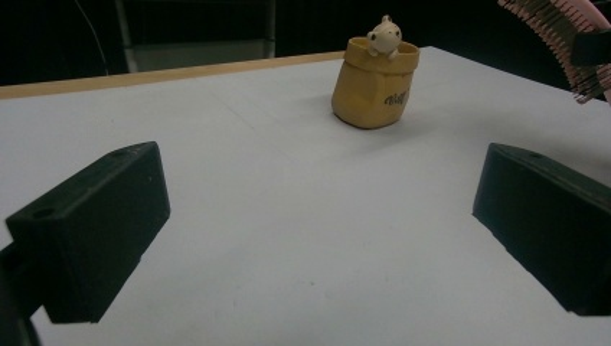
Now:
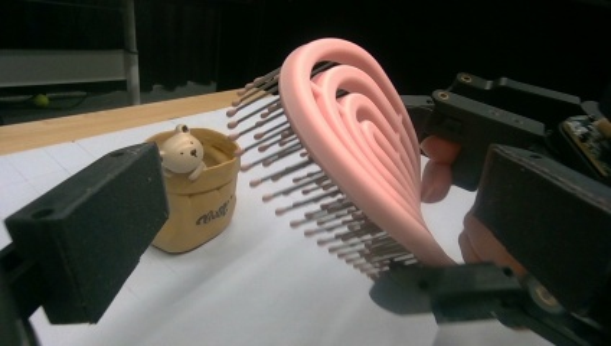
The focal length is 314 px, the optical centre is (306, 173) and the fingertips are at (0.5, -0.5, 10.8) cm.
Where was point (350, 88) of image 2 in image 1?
out of view
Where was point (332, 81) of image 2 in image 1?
out of view
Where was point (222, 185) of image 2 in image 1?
[406, 73]
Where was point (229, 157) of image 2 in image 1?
[414, 50]
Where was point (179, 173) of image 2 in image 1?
[382, 53]
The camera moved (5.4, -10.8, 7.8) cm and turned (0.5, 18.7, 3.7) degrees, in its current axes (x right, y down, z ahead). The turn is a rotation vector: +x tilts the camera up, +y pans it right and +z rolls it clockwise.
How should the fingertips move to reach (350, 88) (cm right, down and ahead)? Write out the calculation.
Match in image 1: out of view, so can't triangulate
Depth ~ 10.3 cm
Right of the camera = (x - centre x) * depth / focal length = (350 - 306) * 10.3 / 314 = 1.4 cm
Down from the camera = (y - centre y) * depth / focal length = (88 - 173) * 10.3 / 314 = -2.8 cm
From the fingertips = (right, down, depth) - fingertips = (1.4, -2.8, 10.3) - (0.5, -0.5, 10.8) = (0.9, -2.3, -0.5) cm
Between the fingers? no
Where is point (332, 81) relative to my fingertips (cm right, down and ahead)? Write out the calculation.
Match in image 1: out of view, so can't triangulate
Depth ~ 9.1 cm
Right of the camera = (x - centre x) * depth / focal length = (332 - 306) * 9.1 / 314 = 0.8 cm
Down from the camera = (y - centre y) * depth / focal length = (81 - 173) * 9.1 / 314 = -2.7 cm
From the fingertips = (right, down, depth) - fingertips = (0.8, -2.7, 9.1) - (0.5, -0.5, 10.8) = (0.3, -2.2, -1.7) cm
Between the fingers? no
